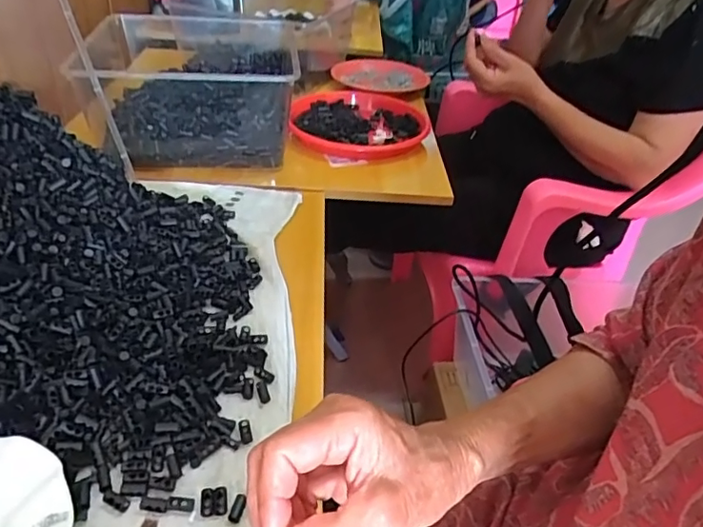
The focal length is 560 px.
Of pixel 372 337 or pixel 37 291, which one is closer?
pixel 37 291

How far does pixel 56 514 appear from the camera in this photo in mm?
369

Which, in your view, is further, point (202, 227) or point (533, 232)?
point (533, 232)

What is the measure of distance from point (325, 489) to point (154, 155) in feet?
1.953

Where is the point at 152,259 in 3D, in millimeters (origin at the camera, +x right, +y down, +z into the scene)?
(-200, -4, 568)

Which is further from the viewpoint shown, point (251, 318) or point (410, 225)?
point (410, 225)

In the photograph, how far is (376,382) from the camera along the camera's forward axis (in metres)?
1.157

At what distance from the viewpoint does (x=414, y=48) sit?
1.809 meters

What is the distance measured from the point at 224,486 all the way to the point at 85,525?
0.309 feet

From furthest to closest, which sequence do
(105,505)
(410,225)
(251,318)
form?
(410,225) → (251,318) → (105,505)

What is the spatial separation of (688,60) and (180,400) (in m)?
0.809

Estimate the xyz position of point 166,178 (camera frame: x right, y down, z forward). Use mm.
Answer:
(-255, -117, 775)

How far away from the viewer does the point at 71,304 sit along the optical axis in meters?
0.509

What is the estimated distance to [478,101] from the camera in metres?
1.211

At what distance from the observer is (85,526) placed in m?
0.384

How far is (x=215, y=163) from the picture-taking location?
0.790 meters

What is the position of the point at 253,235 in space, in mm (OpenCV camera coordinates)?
(-116, -33, 668)

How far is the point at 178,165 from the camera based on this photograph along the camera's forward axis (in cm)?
79.3

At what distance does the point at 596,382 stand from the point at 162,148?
0.629 m

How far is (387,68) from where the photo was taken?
1236 mm

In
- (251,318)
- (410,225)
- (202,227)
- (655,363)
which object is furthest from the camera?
(410,225)

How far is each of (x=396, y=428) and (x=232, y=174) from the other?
1.897 feet

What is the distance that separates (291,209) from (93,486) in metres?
0.409
